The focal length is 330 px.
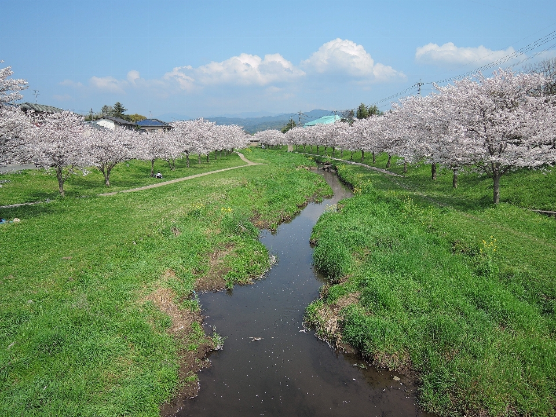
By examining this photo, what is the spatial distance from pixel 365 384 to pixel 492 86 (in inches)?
1118

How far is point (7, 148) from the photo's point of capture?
2045cm

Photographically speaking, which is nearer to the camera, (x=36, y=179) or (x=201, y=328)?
(x=201, y=328)

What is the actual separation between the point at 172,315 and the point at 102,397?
4841mm

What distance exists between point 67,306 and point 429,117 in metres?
33.4

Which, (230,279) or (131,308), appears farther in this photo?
(230,279)

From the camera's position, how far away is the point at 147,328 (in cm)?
1297

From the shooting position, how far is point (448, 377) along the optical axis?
1098 cm

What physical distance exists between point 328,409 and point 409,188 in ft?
99.8

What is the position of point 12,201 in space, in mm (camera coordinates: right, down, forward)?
(-22353, -561, 27578)

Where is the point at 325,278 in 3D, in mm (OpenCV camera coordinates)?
(2825, 4177, 19609)

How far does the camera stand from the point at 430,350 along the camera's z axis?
12133mm

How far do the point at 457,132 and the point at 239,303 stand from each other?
2144 cm

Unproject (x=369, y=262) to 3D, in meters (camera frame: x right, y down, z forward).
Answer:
(5.26, 3.09, 18.88)

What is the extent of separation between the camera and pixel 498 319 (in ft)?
42.7

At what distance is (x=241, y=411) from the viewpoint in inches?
417

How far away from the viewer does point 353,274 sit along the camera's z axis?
17734mm

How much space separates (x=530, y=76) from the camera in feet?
89.0

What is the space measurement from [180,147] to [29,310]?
47839mm

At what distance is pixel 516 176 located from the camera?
31.1 metres

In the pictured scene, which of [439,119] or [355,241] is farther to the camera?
[439,119]

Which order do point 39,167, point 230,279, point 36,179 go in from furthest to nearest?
point 36,179, point 39,167, point 230,279

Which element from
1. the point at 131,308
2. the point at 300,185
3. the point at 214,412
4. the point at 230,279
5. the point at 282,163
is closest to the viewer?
the point at 214,412
